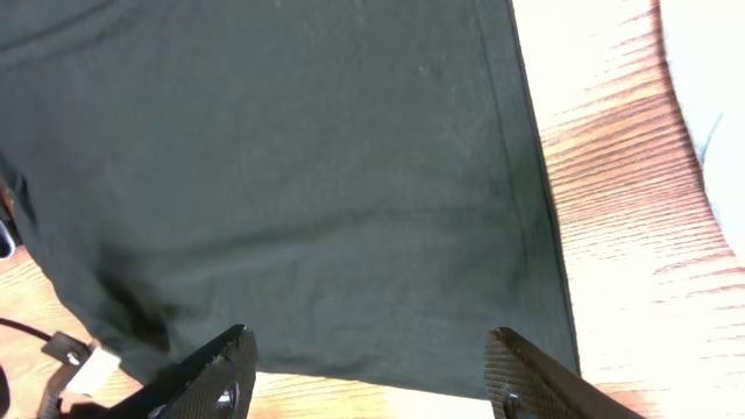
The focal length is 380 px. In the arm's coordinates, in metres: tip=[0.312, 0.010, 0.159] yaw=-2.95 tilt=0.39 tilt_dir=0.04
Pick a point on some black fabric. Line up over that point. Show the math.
Black fabric: at (275, 172)
Spot straight below the gripper: (471, 174)
Offset right in the picture ~ -0.152 m
Offset up in the picture ~ -0.016 m
Picture right, in the arm's axes = (cos(yaw), sin(yaw)) = (cos(-2.95), sin(-2.95)) = (-0.982, -0.190)
Picture up, in the arm's axes = (-sin(yaw), cos(yaw)) = (0.190, -0.982)
Move = offset right * picture right + offset up * picture up = -0.152 * (-0.982, -0.190) + (-0.016) * (0.190, -0.982) = (0.146, 0.045) m
Target = tip + move = (0.312, 0.010) + (0.146, 0.045) = (0.458, 0.055) m
Length of the move = sqrt(0.146**2 + 0.045**2) = 0.153 m
Lined up before moving (within 0.02 m)? 0.153 >= 0.02, so no
